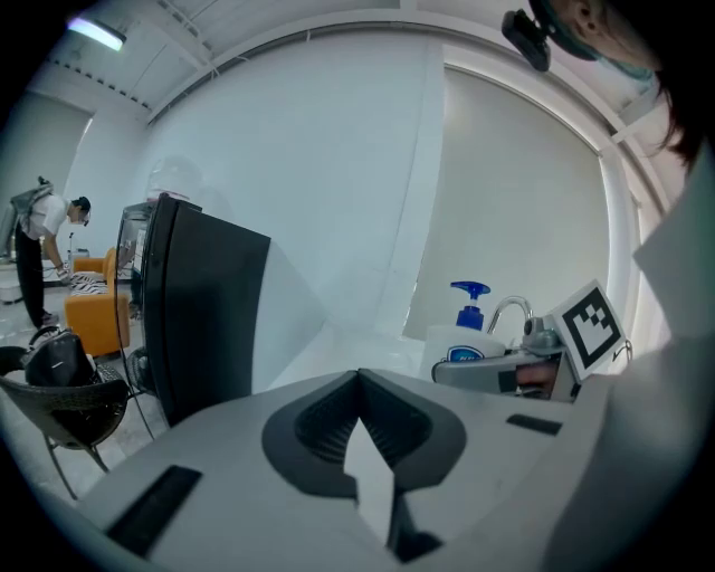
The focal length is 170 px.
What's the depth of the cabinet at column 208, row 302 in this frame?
About 35.8 cm from the camera.
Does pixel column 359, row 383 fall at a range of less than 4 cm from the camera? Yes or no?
No.
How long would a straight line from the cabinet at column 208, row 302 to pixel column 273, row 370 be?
39.1 cm or so.
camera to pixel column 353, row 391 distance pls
I'd estimate 9.1 cm.
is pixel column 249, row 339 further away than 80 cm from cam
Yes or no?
No.
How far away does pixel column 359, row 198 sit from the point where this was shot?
I'd say 52.3 cm.
